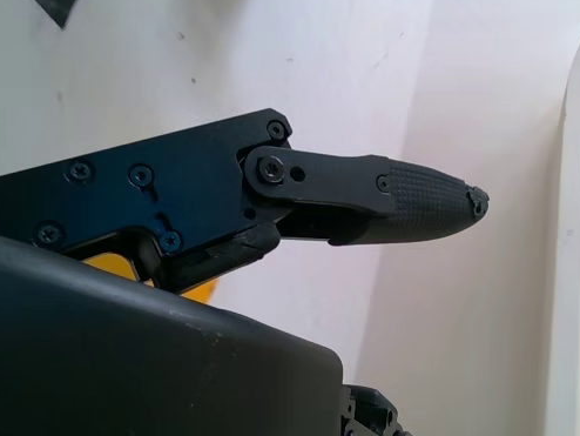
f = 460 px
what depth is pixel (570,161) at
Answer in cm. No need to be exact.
About 67 cm
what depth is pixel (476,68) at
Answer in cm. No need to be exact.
About 101 cm
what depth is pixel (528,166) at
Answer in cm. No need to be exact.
About 87 cm
